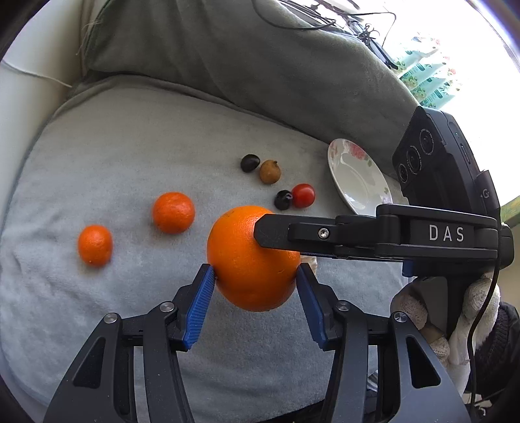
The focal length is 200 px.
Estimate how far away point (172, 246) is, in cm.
17.8
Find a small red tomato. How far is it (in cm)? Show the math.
Location: (304, 194)
Edge pixels: (302, 183), (304, 207)
Size in the image = sqrt((304 - 302)**2 + (207 - 183)**2) = 24 px
Real size ~ 3.0 cm
Distance from the camera = focal length * real size / size in the image = 200 * 3.0 / 24 = 25.0 cm
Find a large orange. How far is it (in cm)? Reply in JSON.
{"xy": [255, 276], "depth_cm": 10.8}
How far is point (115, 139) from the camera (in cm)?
18.6
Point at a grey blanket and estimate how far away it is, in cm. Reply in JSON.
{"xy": [130, 140], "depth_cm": 19.5}
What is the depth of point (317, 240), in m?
0.085
